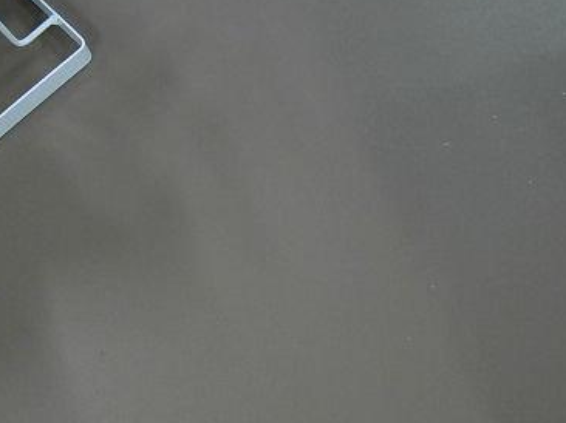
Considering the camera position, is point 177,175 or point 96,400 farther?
point 177,175

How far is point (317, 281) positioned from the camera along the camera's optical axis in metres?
0.37

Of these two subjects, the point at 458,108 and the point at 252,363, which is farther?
the point at 458,108

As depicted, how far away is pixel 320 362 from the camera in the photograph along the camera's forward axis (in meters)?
0.36

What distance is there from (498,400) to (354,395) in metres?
0.07

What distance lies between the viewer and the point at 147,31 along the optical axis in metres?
0.42

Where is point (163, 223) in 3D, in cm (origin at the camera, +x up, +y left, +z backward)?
(-0.6, 6.3, -38.3)

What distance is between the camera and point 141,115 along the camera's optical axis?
0.40 m

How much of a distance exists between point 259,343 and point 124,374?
0.226ft

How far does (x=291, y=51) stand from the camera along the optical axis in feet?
1.36

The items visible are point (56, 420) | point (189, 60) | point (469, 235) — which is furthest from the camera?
point (189, 60)

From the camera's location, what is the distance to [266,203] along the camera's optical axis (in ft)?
1.27

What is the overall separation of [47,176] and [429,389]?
9.06 inches

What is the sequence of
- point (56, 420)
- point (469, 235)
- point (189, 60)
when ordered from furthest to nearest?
1. point (189, 60)
2. point (469, 235)
3. point (56, 420)

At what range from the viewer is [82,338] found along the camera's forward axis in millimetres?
364

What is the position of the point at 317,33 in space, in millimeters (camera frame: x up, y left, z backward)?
(102, -20, -418)

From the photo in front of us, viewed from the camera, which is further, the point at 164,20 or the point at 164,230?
the point at 164,20

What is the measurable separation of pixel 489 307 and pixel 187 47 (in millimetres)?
220

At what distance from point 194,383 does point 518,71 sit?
9.80 inches

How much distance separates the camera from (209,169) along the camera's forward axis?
0.39 m

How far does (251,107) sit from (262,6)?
64 millimetres

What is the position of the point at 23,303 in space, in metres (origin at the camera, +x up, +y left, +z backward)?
(-0.047, 0.133, -0.370)

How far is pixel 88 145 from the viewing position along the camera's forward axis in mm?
398
